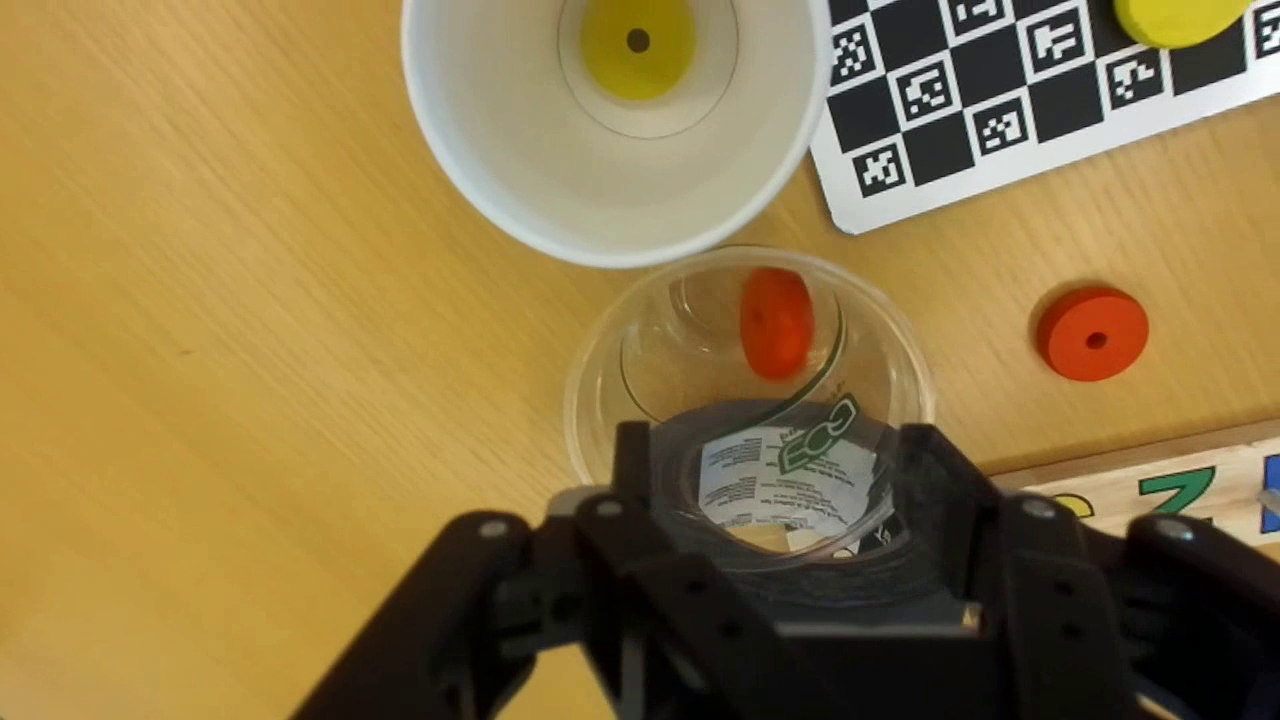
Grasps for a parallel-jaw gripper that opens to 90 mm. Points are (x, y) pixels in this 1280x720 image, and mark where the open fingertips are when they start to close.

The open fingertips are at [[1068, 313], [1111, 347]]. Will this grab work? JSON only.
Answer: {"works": false, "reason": "too_narrow"}

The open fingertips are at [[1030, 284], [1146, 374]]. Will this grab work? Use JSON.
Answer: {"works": true}

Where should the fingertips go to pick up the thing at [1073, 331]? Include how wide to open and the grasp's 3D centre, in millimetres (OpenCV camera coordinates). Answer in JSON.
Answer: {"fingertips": [[1026, 383], [1155, 275]], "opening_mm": 58, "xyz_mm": [171, -13, 282]}

